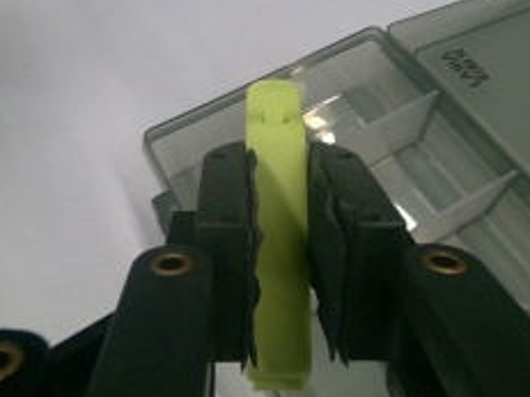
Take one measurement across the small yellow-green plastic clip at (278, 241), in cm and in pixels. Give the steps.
Physical size ~ 6.1 cm
Endpoints: (277, 81), (280, 388)
Size in the image = sqrt((280 - 277)**2 + (388 - 81)**2) = 307 px
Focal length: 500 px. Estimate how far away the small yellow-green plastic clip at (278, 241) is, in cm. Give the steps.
Depth = focal length * physical size / size in the image = 500 * 6.1 / 307 = 9.9 cm
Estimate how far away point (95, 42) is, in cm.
32.2
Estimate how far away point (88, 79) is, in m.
0.306
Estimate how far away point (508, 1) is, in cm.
28.8
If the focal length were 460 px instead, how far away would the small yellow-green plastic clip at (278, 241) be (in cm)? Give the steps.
Depth = focal length * physical size / size in the image = 460 * 6.1 / 307 = 9.1 cm
